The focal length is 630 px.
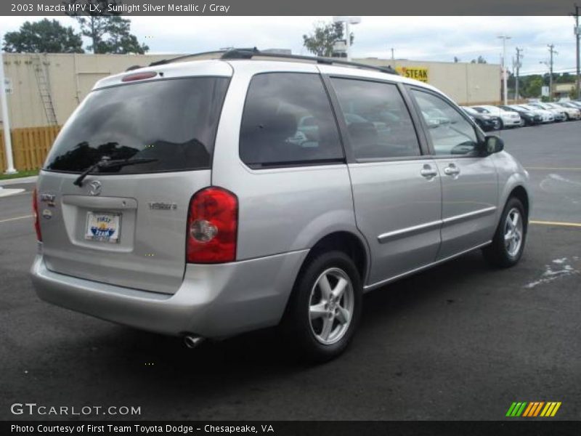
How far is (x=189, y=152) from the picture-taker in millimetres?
3453

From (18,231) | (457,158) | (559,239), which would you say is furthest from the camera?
(18,231)

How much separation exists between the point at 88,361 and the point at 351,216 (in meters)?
1.98

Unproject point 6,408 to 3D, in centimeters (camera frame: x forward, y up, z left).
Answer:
(349, -105, 157)

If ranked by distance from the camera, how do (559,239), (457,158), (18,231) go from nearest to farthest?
(457,158)
(559,239)
(18,231)

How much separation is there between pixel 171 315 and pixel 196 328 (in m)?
0.15

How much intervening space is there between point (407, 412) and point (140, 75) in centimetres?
253

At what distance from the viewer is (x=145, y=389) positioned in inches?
147

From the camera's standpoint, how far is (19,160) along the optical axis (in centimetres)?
2105

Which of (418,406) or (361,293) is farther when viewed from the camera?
(361,293)

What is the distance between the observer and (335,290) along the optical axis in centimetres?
405

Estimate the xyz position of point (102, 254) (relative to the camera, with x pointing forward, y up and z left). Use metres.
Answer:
(3.73, -0.22, 1.11)

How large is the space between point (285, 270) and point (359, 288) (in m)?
0.79

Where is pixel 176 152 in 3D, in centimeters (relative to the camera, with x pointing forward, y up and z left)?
(349, 36, 63)

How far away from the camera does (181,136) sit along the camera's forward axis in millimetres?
3512

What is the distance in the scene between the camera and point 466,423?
323cm

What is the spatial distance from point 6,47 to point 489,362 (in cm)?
6549

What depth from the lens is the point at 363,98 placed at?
4.55 m

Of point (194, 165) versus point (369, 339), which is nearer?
point (194, 165)

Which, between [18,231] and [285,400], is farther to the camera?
[18,231]

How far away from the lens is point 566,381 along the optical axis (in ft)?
12.0

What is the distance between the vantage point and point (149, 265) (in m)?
3.51

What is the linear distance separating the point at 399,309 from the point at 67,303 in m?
2.58
